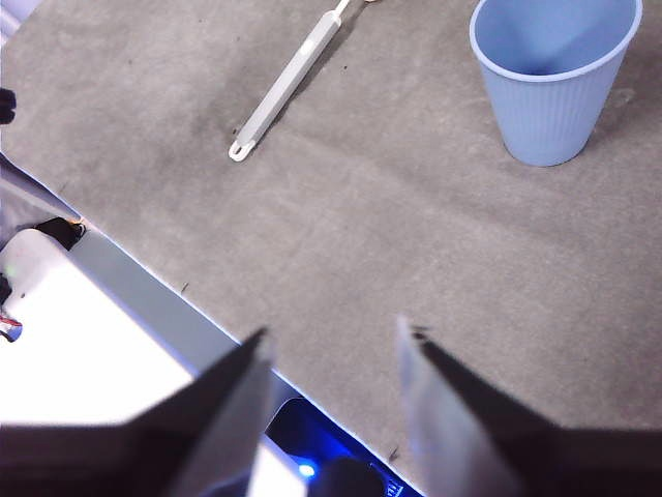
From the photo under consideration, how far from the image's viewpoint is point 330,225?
37.4 cm

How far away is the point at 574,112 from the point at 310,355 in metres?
0.231

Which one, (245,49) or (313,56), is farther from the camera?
(245,49)

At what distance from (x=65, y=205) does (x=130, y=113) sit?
12.1 cm

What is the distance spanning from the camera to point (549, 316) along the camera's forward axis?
29.4 cm

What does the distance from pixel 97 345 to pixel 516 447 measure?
1.383 ft

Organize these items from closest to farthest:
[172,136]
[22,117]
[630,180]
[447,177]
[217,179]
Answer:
[630,180]
[447,177]
[217,179]
[172,136]
[22,117]

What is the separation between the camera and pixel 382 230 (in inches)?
14.03

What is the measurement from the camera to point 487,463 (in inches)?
3.02

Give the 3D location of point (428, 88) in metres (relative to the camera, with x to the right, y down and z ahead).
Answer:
(0.075, -0.132, 0.390)

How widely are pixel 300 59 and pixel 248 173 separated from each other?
0.121 m

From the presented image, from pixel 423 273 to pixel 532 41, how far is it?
166 millimetres

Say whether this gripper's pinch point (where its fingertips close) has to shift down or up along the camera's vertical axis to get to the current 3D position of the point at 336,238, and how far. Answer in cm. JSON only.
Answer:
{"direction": "up", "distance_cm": 3.3}

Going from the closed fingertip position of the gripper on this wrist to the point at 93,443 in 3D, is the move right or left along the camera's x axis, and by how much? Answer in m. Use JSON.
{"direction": "left", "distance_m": 0.029}

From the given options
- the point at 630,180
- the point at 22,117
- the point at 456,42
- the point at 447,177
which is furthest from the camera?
the point at 22,117

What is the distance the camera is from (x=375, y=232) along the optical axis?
35.8cm

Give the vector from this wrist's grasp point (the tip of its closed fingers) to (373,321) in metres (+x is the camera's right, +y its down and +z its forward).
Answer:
(0.025, 0.027, 0.199)

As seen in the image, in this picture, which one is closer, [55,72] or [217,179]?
[217,179]

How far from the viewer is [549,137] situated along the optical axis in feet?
0.954

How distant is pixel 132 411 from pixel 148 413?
0.338 metres

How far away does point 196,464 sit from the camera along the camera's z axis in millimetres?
74

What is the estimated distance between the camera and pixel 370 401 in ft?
1.028

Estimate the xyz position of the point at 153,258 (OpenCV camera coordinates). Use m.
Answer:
(-0.169, 0.010, 0.425)

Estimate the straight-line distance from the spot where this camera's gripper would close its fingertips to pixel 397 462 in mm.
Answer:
198

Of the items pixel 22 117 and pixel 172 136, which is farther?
pixel 22 117

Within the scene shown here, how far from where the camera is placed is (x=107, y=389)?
393 mm

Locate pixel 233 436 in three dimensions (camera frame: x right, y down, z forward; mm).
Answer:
(-21, 37, 92)
